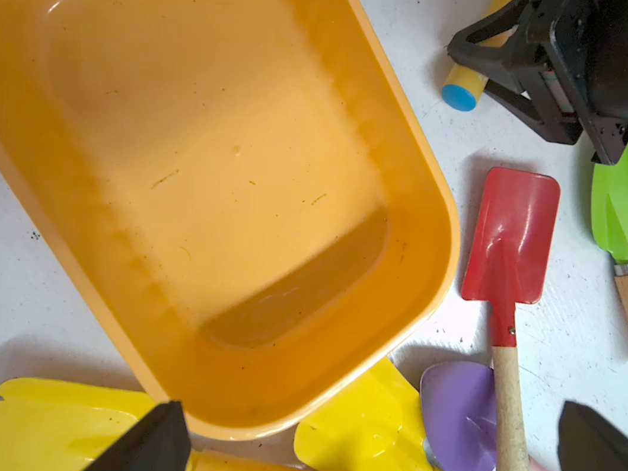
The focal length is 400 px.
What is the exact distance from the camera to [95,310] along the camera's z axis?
17.8 cm

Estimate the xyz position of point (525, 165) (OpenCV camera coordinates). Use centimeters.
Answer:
(16.2, -5.0, 28.3)

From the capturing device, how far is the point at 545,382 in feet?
0.972

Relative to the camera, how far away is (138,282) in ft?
0.718

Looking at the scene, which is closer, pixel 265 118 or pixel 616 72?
pixel 616 72

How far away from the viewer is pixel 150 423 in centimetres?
9.4

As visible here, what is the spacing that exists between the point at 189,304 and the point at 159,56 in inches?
5.21

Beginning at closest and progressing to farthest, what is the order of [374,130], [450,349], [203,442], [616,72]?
[616,72] < [374,130] < [203,442] < [450,349]

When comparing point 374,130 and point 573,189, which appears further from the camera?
point 573,189

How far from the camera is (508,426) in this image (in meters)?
0.268

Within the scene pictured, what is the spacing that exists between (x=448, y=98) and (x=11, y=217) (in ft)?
0.862

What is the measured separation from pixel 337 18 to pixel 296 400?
0.183 metres

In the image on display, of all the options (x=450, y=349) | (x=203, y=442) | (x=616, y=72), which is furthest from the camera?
(x=450, y=349)

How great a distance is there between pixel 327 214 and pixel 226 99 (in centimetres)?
8.8

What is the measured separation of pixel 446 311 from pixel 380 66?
16.8 cm

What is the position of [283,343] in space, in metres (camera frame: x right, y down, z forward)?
(-0.016, 0.060, 0.251)

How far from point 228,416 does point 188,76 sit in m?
0.171

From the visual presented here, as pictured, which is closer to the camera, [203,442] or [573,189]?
[203,442]

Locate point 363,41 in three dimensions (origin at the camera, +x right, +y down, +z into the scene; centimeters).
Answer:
(2.6, -9.1, 19.2)

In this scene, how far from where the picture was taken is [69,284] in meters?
0.237

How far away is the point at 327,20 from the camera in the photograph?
0.695ft

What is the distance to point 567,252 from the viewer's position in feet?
0.962

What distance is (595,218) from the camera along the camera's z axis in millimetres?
285
